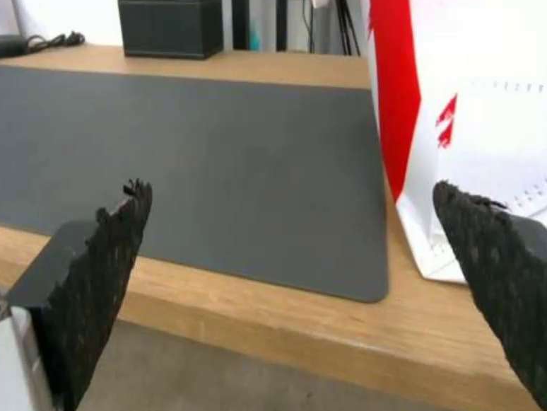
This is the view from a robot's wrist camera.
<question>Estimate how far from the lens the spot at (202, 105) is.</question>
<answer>51.5 centimetres</answer>
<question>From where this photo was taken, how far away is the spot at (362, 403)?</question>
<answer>115.3 centimetres</answer>
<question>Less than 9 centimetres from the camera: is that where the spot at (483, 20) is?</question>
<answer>nope</answer>
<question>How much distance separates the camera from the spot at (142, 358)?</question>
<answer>127.4 centimetres</answer>
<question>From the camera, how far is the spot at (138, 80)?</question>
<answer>62.0 centimetres</answer>
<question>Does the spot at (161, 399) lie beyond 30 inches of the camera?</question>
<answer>yep</answer>
